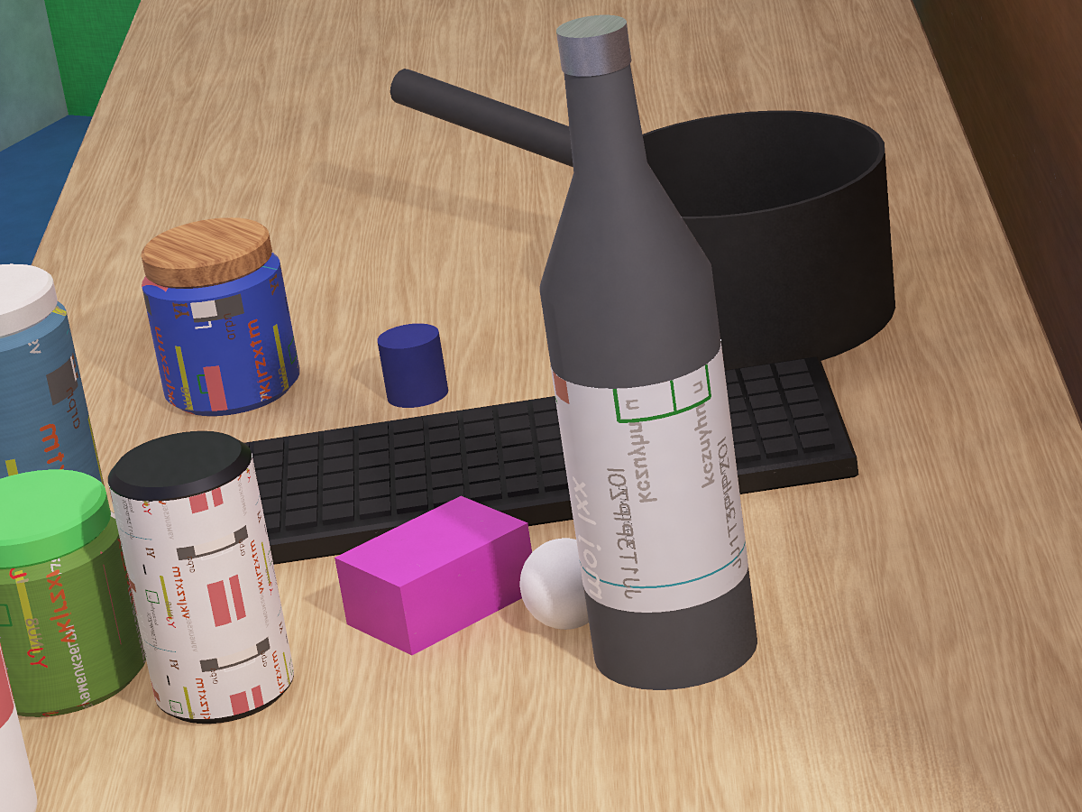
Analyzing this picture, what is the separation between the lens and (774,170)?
1.789 m

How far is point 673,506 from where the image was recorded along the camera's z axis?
1.327 metres

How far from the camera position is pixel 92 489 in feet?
4.661

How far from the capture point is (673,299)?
1293 millimetres

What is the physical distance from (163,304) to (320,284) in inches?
8.15

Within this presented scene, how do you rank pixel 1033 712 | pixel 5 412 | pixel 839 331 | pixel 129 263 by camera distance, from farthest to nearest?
pixel 129 263
pixel 839 331
pixel 5 412
pixel 1033 712

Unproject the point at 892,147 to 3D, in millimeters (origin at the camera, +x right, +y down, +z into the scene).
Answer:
(229, -168, 1969)

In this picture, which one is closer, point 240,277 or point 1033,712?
point 1033,712

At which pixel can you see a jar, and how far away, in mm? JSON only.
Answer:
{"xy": [219, 317], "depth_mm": 1688}

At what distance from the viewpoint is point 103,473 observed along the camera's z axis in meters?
1.669

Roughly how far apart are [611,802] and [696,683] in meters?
0.099

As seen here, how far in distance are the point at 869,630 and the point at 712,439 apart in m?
0.131

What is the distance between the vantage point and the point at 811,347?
166.8 cm

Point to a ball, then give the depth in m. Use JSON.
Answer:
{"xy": [554, 585], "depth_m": 1.405}

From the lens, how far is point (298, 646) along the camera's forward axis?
145.1cm

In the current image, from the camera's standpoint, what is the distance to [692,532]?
1335 millimetres

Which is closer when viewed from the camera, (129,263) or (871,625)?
(871,625)

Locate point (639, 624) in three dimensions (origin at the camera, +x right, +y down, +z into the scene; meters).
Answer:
(0.044, 0.098, 1.353)

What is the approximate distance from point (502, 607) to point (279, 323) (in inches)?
12.62
